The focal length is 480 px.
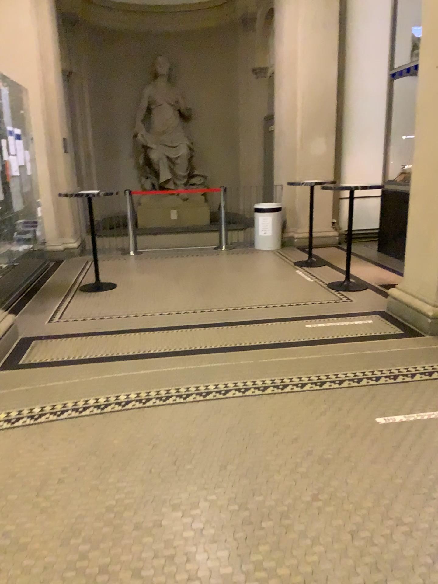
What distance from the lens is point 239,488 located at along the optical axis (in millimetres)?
2115

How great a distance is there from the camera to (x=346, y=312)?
14.4 feet

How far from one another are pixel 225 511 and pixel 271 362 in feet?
5.01

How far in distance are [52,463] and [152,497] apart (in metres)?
0.59

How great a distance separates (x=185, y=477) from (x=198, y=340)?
5.74ft

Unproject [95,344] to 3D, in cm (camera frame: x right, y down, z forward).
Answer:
(-97, 47, 384)

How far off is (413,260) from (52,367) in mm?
2998

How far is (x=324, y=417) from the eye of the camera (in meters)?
2.67

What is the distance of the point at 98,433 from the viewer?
2.58m

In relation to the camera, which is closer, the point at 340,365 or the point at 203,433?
the point at 203,433

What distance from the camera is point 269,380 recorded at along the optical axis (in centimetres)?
314

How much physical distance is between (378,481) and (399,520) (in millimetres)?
240

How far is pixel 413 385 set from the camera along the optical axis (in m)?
3.01

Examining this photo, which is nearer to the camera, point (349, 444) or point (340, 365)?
point (349, 444)

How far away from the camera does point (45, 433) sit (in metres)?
2.59

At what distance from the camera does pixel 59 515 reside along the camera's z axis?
6.49 ft

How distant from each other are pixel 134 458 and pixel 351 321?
244 centimetres

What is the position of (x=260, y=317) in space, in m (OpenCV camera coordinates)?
(0.38, 0.28, 4.36)

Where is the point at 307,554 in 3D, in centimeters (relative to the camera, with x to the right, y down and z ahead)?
(33, 98, 176)

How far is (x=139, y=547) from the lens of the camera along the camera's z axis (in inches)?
71.0
